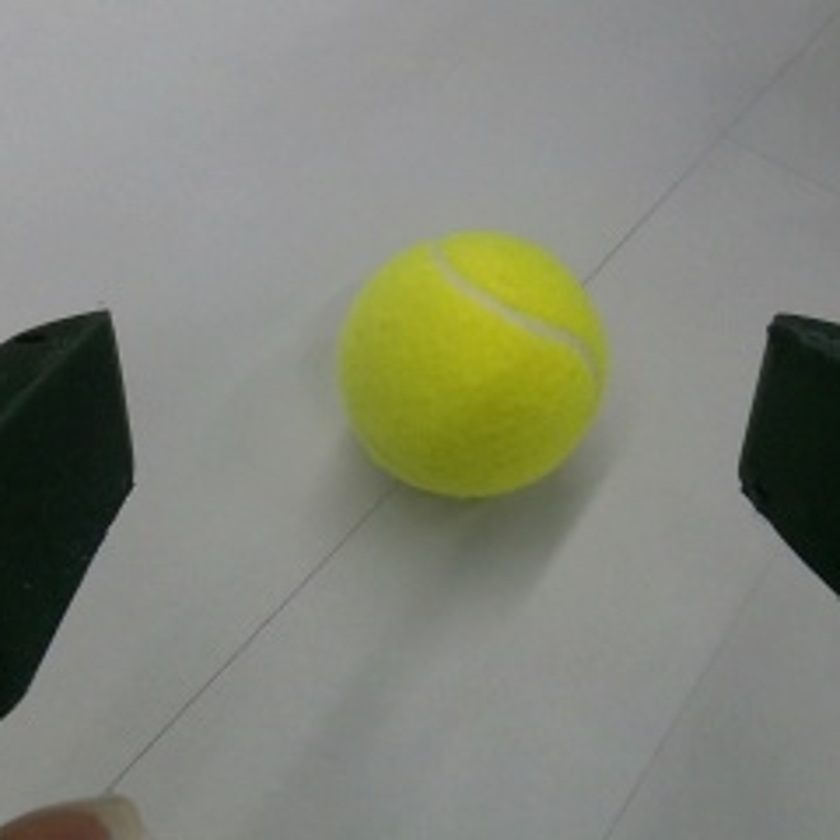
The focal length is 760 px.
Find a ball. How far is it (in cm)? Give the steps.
Location: (474, 365)
Edges: (348, 403), (599, 327)
Apparent span = sqrt((599 - 348)**2 + (403 - 327)**2) = 262 px
Real span ~ 6.1 cm
Depth = focal length * real span / apparent span = 760 * 6.1 / 262 = 17.7 cm
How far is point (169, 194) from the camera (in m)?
0.268
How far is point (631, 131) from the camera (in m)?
0.298
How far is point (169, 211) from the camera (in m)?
0.264
